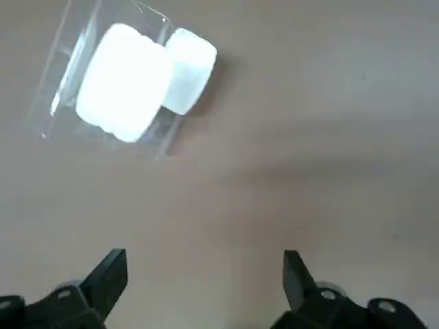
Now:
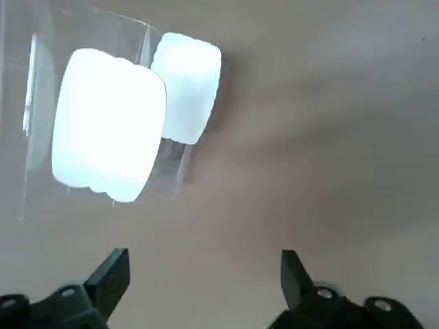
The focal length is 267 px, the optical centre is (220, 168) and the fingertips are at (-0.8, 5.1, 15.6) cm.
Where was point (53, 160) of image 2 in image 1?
[79, 97]
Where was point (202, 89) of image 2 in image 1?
[196, 75]
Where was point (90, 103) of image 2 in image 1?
[116, 63]
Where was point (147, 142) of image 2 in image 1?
[150, 100]
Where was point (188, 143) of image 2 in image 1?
[179, 113]
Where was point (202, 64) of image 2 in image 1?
[199, 57]
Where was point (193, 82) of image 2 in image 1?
[190, 69]
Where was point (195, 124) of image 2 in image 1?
[186, 99]
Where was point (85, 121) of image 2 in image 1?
[110, 76]
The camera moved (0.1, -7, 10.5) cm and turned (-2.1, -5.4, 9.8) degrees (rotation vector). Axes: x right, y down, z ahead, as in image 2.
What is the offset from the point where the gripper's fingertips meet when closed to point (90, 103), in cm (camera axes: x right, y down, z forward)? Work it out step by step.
Same point in image 1: (116, 63)
Lens distortion: small
With the camera's turn undone = (116, 63) rotated by (2.1, 5.4, -9.8) degrees = (126, 72)
Shift in x = 126 - 90 = 36 px
Pixels from centre = 126 - 220 = -94 px
Depth = (focal length * move right - pixels from centre * move ahead) / shift = (267 * 0.1 - (-94) * 10.5) / 36 = (26.7 - (-987)) / 36 = 1013.7 / 36 = 28.2 cm
Right of the camera: about -13.9 cm
Down from the camera: about -6.9 cm
From the fingertips = (right, down, depth) - fingertips = (-13.9, -6.9, 28.2) - (-0.8, 5.1, 15.6) = (-13.1, -12.0, 12.6) cm
Would closing now pinch that exact spot? no
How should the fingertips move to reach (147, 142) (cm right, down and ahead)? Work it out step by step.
Same point in image 1: (150, 100)
Lens distortion: small
With the camera's turn undone = (150, 100) rotated by (2.1, 5.4, -9.8) degrees = (165, 102)
Shift in y = 102 - 142 = -40 px
Pixels from centre = 102 - 168 = -66 px
Depth = (focal length * move down - pixels from centre * move ahead) / shift = (267 * (-7) - (-66) * 10.5) / (-40) = (-1869 - (-693)) / (-40) = -1176 / (-40) = 29.4 cm
Right of the camera = (x - centre x) * depth / focal length = (147 - 220) * 29.4 / 267 = -8.0 cm
Down from the camera = (y - centre y) * depth / focal length = (142 - 168) * 29.4 / 267 = -2.9 cm
From the fingertips = (right, down, depth) - fingertips = (-8.0, -2.9, 29.4) - (-0.8, 5.1, 15.6) = (-7.2, -8.0, 13.8) cm
Would closing now pinch that exact spot? no
